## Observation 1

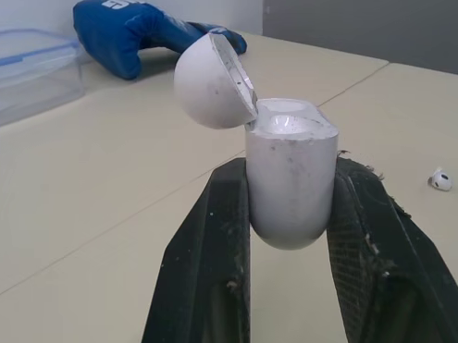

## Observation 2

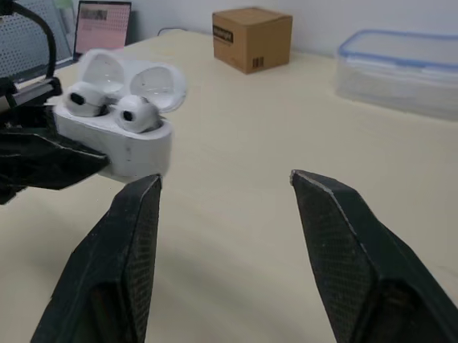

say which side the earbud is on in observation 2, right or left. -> Left
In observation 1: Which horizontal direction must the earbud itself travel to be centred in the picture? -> Left
